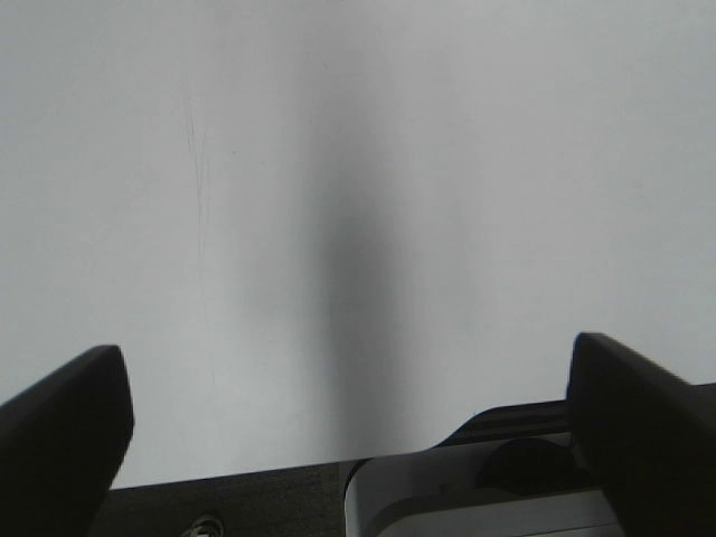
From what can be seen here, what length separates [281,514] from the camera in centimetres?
117.2

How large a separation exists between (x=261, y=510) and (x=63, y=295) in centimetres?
96.4

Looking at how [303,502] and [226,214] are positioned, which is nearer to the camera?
[226,214]

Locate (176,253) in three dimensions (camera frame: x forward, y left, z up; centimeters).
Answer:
(36.8, 11.9, -0.6)

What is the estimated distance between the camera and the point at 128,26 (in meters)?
0.372

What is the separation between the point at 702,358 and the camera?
40.0 centimetres

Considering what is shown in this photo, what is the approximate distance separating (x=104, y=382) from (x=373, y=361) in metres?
0.281

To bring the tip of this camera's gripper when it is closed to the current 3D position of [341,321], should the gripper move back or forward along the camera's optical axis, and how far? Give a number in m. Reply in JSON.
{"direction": "forward", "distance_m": 0.256}

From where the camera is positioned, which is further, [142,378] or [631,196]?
[631,196]

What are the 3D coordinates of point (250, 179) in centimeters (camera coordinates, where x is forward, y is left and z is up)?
(37.5, 7.2, 4.4)

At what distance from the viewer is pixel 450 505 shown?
1.986 ft

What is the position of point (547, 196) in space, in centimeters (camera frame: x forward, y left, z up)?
(39.4, -13.6, 3.4)

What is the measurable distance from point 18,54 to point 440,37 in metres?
0.282

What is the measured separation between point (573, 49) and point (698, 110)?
4.06 inches

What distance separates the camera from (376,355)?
0.378 metres

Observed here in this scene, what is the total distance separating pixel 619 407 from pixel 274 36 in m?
0.344

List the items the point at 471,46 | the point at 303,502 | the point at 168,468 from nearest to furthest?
the point at 168,468 → the point at 471,46 → the point at 303,502

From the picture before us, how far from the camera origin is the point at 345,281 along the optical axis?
37.8cm

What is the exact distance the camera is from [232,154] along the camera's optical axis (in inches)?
14.75

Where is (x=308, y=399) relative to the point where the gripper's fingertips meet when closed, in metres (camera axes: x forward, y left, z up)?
(0.251, 0.032, -0.073)

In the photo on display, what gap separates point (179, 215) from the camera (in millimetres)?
370

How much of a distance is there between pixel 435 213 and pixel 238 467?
21.6 centimetres

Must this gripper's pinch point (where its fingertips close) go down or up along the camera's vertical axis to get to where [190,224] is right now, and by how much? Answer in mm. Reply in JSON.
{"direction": "up", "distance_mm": 45}

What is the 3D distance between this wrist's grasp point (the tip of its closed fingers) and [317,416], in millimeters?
266

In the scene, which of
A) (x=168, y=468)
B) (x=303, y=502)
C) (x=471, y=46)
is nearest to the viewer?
(x=168, y=468)

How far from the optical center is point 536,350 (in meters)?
0.388

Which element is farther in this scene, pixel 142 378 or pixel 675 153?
pixel 675 153
